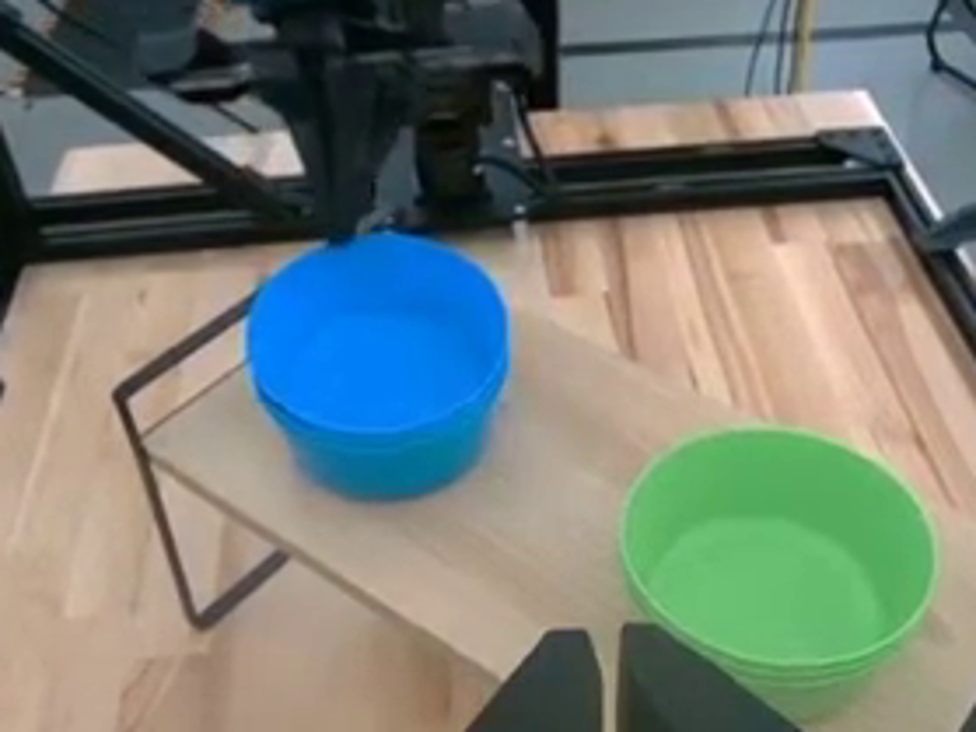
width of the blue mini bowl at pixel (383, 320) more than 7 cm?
Yes.
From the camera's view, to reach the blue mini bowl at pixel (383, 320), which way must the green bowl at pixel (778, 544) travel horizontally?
Left.
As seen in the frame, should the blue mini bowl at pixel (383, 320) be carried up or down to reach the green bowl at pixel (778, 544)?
Down.
